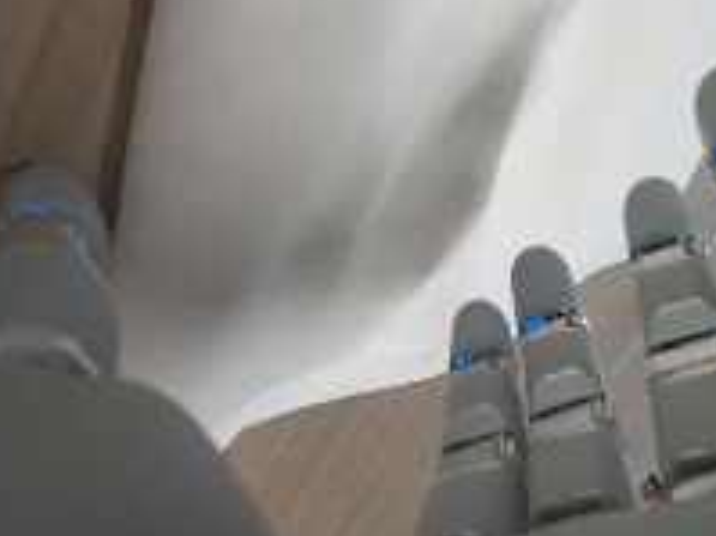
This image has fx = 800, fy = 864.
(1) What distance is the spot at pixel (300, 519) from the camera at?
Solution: The estimated depth of the spot at pixel (300, 519) from the camera is 304 millimeters.
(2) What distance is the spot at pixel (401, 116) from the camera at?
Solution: The estimated depth of the spot at pixel (401, 116) from the camera is 192 millimeters.
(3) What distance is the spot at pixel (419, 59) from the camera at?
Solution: The estimated depth of the spot at pixel (419, 59) from the camera is 185 millimeters.
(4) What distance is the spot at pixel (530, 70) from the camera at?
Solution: The estimated depth of the spot at pixel (530, 70) from the camera is 217 millimeters.
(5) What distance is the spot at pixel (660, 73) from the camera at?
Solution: The estimated depth of the spot at pixel (660, 73) from the camera is 264 millimeters.
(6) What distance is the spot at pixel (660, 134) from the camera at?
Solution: The estimated depth of the spot at pixel (660, 134) from the camera is 290 millimeters.
